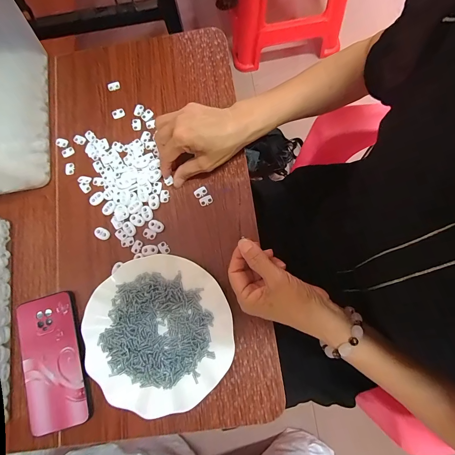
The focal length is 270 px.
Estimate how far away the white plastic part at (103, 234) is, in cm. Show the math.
Opposite edges: (93, 233), (110, 233)
True span across the line of sight: about 2.4 cm
Apparent span = 110 - 93 = 17 px
Distance = focal length * true span / apparent span = 270 * 2.4 / 17 = 38.1 cm
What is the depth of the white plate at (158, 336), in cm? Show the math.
Opposite edges: (158, 254), (158, 418)
True span across the line of sight: about 20.7 cm
Apparent span = 418 - 254 = 164 px
Distance = focal length * true span / apparent span = 270 * 20.7 / 164 = 34.1 cm
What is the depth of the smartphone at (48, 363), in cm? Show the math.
Opposite edges: (42, 297), (61, 430)
True span across the line of sight: about 17.6 cm
Apparent span = sqrt((61 - 42)^2 + (430 - 297)^2) = 134 px
Distance = focal length * true span / apparent span = 270 * 17.6 / 134 = 35.5 cm
